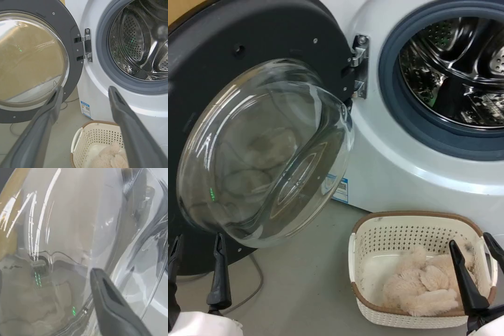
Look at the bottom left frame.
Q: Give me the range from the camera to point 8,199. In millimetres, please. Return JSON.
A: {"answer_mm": 173}
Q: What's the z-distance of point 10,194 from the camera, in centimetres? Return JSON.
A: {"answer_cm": 17}
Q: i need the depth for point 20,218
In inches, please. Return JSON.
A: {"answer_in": 7}
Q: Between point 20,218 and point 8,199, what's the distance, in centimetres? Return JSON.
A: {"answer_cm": 2}
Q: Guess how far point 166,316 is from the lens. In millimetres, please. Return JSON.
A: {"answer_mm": 568}
